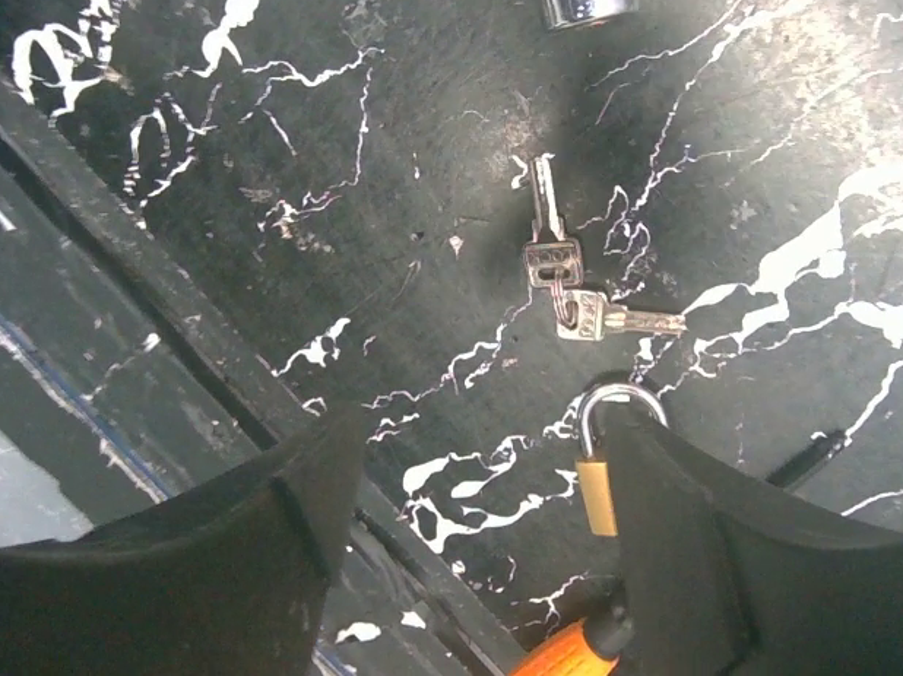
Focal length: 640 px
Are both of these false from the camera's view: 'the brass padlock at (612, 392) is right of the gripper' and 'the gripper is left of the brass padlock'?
no
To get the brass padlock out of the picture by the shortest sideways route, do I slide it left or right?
right
